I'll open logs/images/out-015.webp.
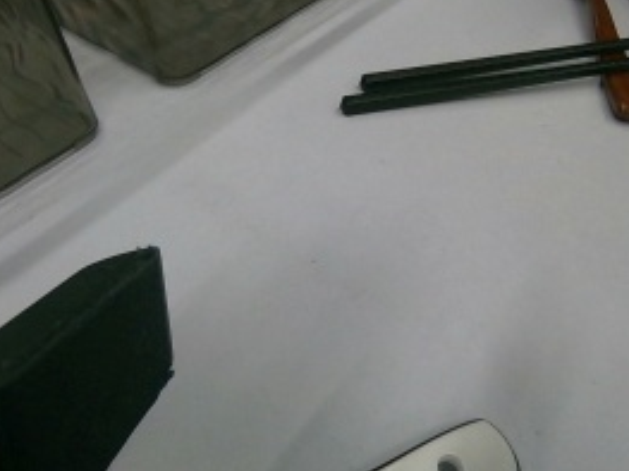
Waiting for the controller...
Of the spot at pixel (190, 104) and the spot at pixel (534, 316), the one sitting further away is the spot at pixel (190, 104).
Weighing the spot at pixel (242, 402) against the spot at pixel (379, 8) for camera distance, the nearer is the spot at pixel (242, 402).
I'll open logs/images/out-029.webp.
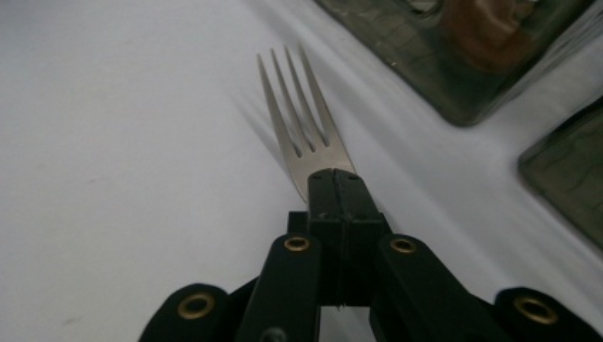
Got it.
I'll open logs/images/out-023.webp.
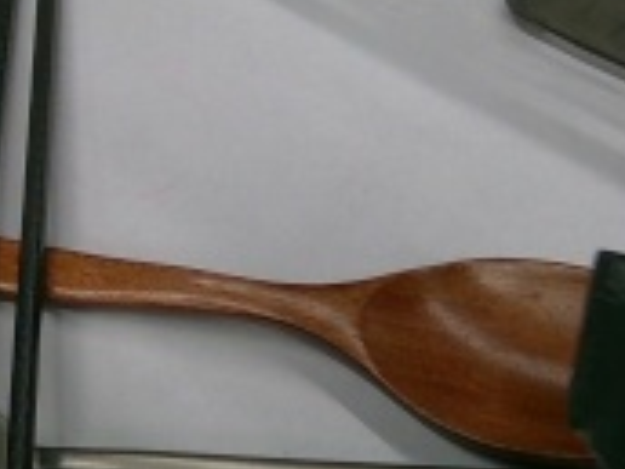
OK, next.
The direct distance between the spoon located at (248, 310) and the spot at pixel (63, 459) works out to 47 millimeters.
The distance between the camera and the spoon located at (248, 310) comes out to 161 millimeters.
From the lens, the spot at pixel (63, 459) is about 145 millimeters away.
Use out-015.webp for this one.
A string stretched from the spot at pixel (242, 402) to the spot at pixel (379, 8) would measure 209 millimeters.
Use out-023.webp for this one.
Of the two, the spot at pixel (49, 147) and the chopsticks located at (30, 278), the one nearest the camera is the chopsticks located at (30, 278).
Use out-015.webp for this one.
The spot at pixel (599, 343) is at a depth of 147 millimeters.
